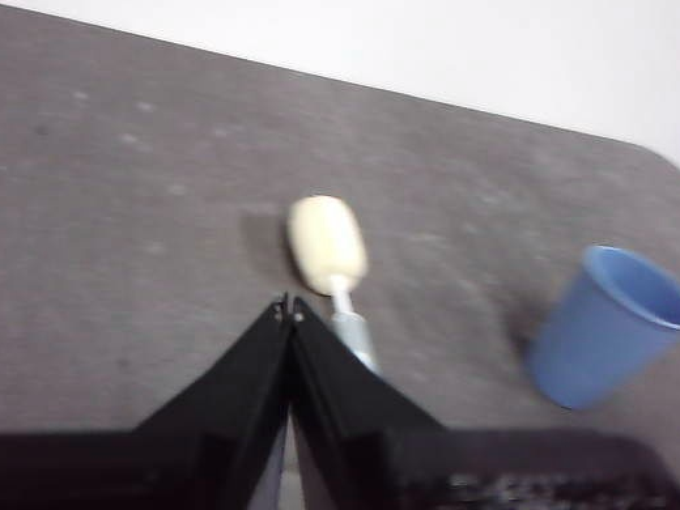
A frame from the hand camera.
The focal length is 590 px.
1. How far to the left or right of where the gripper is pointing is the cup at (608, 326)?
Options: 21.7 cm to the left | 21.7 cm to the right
21.7 cm to the right
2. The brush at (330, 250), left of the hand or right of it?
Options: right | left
right
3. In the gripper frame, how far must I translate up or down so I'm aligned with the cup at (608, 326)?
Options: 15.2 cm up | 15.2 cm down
15.2 cm down
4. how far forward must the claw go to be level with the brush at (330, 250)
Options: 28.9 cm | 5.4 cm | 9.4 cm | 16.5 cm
28.9 cm
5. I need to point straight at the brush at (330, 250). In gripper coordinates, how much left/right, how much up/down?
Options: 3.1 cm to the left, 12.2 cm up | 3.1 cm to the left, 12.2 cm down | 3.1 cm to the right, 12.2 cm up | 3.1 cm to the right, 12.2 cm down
3.1 cm to the right, 12.2 cm down
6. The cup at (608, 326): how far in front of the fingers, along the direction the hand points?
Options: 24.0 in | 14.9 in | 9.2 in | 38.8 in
9.2 in
